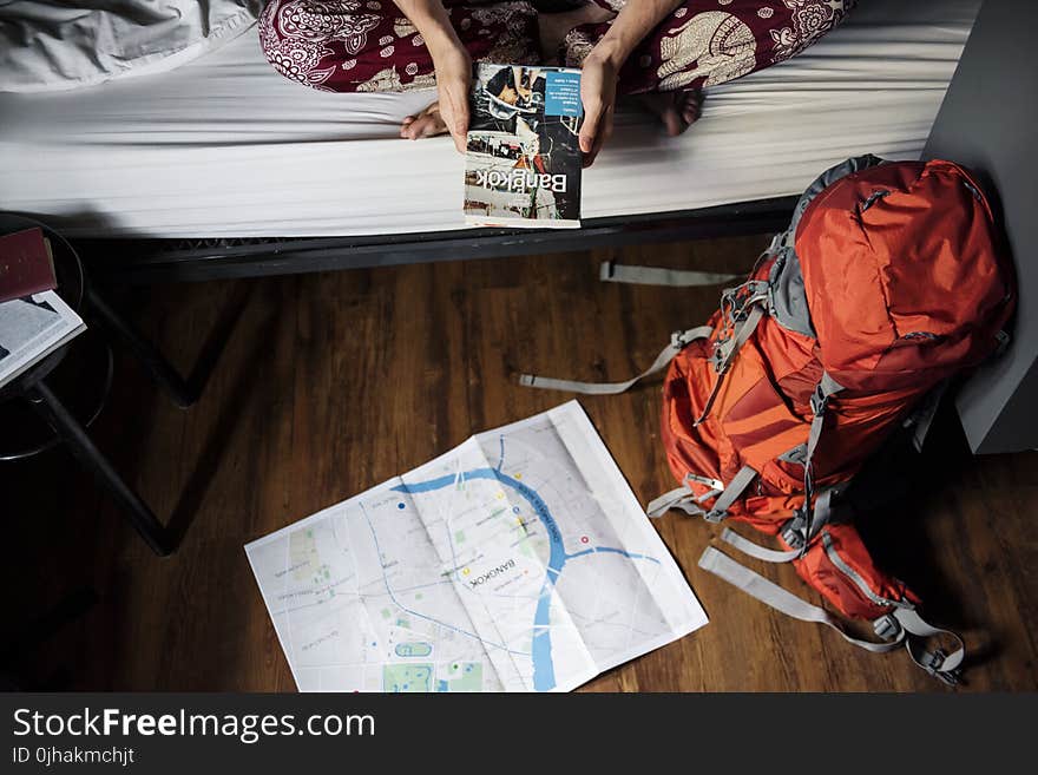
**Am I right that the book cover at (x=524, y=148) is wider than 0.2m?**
Nope.

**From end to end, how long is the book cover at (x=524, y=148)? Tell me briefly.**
My estimate is 0.20m.

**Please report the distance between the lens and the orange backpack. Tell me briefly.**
Looks like 1.71m.

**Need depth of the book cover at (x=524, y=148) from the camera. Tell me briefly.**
1.76m from the camera.

